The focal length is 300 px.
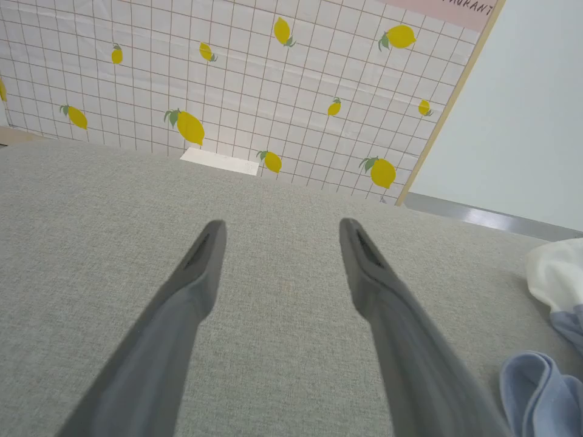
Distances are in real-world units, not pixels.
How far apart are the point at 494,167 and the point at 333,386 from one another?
122.9 centimetres

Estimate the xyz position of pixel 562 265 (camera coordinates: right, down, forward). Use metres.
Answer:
(0.265, 0.046, 0.299)

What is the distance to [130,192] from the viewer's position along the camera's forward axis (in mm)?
290

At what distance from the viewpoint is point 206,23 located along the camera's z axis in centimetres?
69.3

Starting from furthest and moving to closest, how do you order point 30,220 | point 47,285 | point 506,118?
point 506,118
point 30,220
point 47,285

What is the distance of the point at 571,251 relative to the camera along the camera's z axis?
0.300m

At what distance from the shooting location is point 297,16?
0.690 m

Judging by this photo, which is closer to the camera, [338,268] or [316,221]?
[338,268]

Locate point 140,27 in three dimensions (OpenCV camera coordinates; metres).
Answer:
(-0.378, -0.481, 0.693)

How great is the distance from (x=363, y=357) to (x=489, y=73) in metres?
1.087

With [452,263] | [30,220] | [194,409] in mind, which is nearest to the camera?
[194,409]

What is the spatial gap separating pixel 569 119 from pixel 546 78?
0.638ft

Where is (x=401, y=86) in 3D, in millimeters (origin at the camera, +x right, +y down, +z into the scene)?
(287, -349, 785)

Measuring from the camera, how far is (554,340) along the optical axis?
265mm

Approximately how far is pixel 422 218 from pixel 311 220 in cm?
17.4

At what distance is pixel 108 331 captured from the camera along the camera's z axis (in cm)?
17.2

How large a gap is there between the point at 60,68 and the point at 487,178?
1464 millimetres

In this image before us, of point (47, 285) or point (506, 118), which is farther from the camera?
point (506, 118)

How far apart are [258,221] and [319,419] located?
179 mm

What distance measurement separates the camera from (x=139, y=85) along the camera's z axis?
776mm

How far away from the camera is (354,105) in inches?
31.94

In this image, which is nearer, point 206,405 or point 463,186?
point 206,405

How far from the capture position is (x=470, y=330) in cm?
25.0
